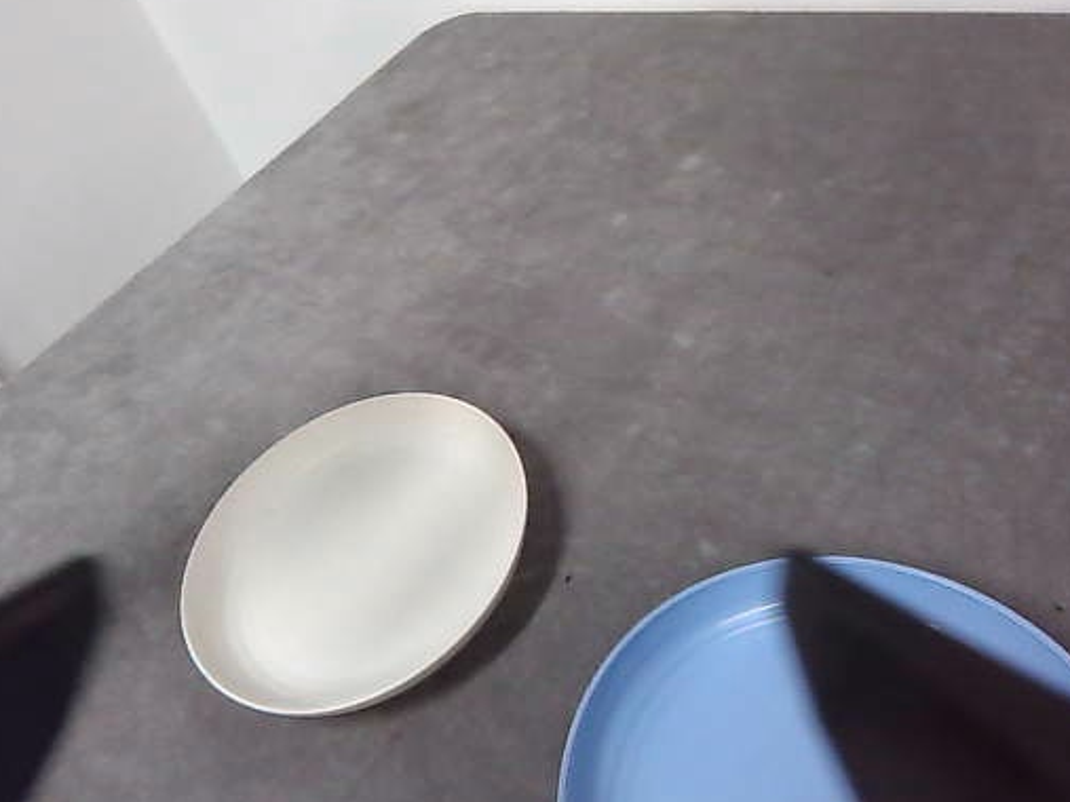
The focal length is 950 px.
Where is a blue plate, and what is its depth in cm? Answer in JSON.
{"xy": [741, 739], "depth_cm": 37.9}
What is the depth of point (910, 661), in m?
0.09
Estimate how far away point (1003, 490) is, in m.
0.42
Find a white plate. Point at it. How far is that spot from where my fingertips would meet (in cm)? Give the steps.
Where the fingertips would meet: at (448, 582), depth ≈ 12.3 cm
White plate: at (359, 545), depth ≈ 53.0 cm
Ahead = object depth - fingertip depth = 53.0 - 12.3 = 40.7 cm
Right of the fingertips ≈ -4.6 cm
Down from the fingertips ≈ 7.8 cm
Distance = √(ahead² + right² + down²) = √(40.7² + (-4.6)² + 7.8²) = 41.7 cm
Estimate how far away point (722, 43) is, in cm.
78.5
